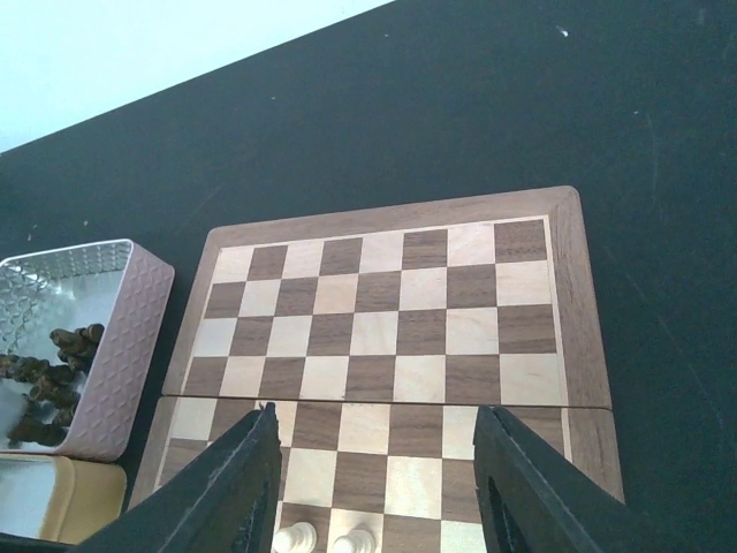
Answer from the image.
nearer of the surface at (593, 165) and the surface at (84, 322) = The surface at (593, 165)
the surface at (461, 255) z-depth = 29.4 cm
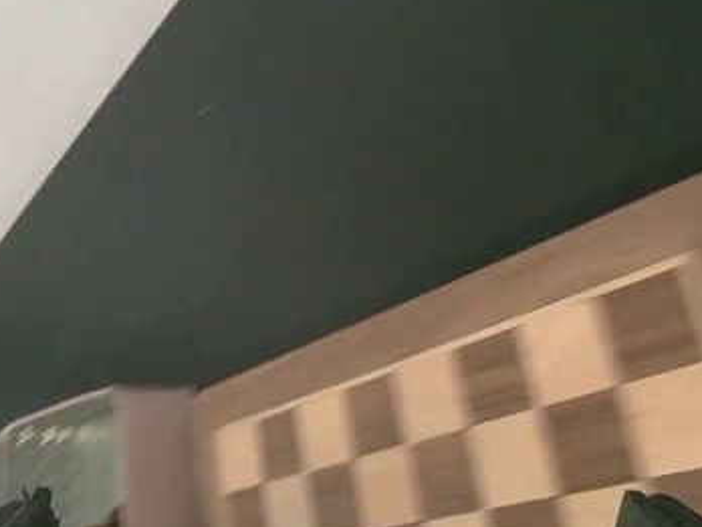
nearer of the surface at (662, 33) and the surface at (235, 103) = The surface at (662, 33)
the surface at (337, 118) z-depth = 40.4 cm
